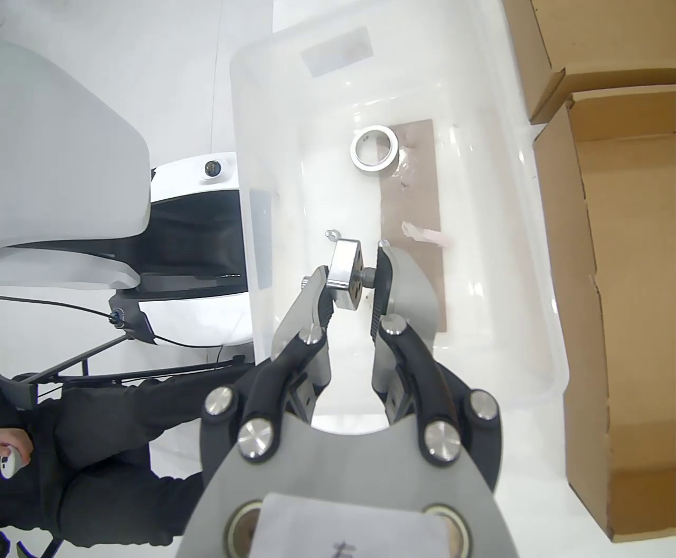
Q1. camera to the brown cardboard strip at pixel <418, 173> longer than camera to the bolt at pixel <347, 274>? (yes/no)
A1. yes

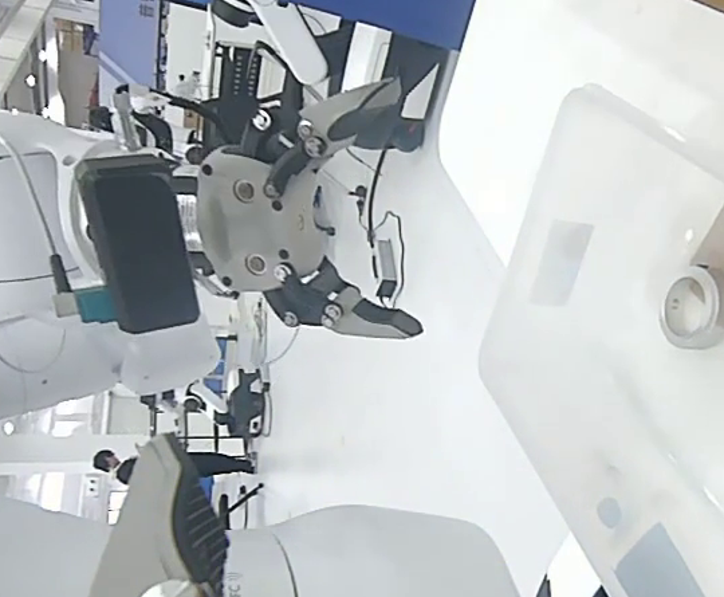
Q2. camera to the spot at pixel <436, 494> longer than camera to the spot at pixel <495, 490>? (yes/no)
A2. yes

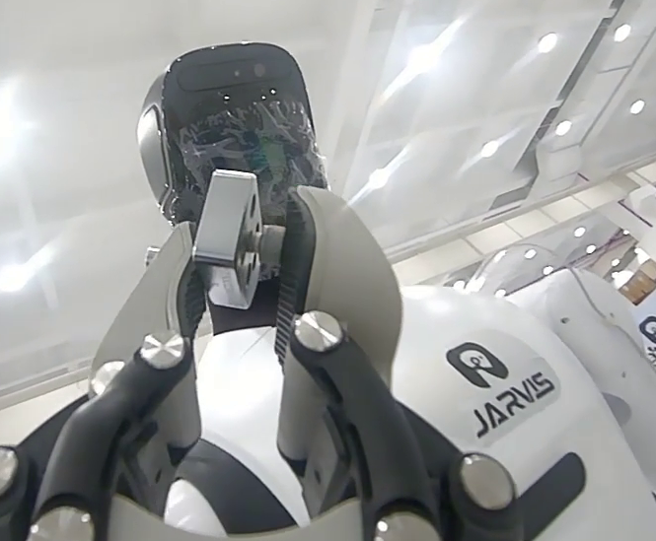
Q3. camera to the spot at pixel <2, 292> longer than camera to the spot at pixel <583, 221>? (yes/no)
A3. no

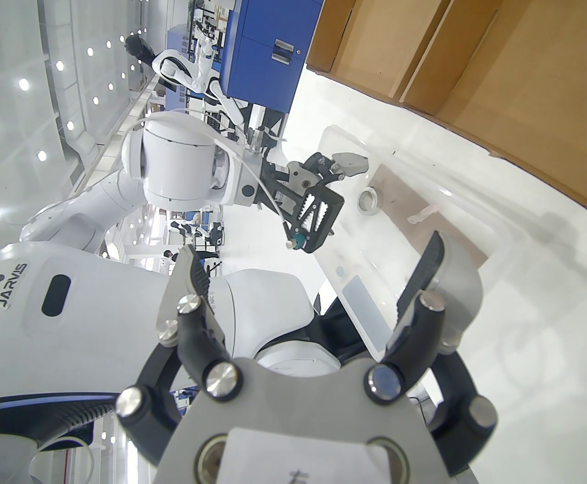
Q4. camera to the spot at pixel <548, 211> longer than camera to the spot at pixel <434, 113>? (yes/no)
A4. no

